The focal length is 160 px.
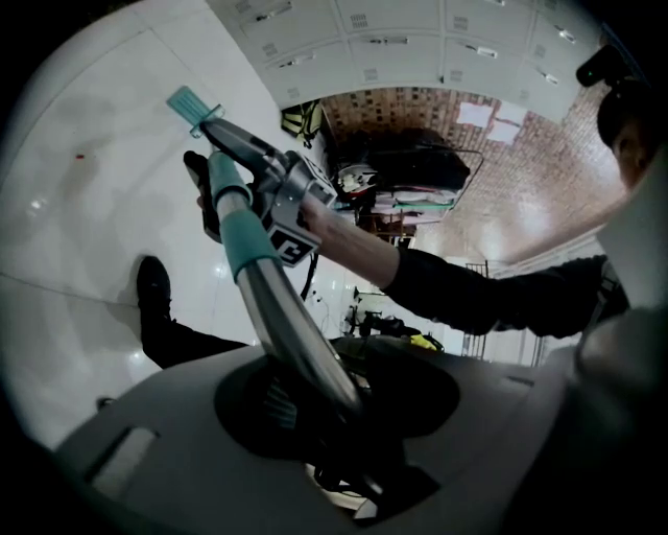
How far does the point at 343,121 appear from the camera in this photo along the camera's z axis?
103.6cm

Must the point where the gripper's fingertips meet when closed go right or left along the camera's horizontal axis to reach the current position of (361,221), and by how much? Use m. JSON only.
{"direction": "right", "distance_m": 0.318}

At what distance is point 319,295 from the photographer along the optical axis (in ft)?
4.867

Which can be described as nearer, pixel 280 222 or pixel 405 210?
pixel 280 222

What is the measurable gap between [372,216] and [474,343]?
4.592m

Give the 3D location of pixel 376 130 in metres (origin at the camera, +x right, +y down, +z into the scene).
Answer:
(0.354, -1.165, 1.073)

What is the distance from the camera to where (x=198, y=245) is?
0.448 metres

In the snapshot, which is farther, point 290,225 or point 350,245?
point 350,245

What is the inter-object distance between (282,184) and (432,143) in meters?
1.332

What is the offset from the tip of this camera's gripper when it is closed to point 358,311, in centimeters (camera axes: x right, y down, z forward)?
(44.0, 80.1, 276.6)

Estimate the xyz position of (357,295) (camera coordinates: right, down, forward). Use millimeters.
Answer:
(456, 575, 3097)

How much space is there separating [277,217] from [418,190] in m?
1.459

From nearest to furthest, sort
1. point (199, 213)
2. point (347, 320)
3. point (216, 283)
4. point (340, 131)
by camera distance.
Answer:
point (199, 213), point (216, 283), point (340, 131), point (347, 320)

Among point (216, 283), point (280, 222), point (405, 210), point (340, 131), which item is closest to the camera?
point (280, 222)

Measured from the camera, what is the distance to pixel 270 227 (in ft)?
0.499

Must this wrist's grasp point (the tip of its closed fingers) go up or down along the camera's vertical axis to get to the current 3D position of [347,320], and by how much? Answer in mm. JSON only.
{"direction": "down", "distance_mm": 840}

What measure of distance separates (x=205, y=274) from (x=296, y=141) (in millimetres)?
1000

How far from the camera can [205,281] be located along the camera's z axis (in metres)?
0.480

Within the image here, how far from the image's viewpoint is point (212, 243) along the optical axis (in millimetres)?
499

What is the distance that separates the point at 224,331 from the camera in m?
0.560

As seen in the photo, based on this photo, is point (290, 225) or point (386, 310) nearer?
point (290, 225)

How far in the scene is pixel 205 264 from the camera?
0.476 m

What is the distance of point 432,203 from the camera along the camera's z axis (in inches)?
52.06

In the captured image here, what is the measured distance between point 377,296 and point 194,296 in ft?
9.848

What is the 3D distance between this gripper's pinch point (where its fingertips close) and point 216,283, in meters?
0.624

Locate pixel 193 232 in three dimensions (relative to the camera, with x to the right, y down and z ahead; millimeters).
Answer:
(-480, -116, 425)

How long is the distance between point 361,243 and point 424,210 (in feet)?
5.857
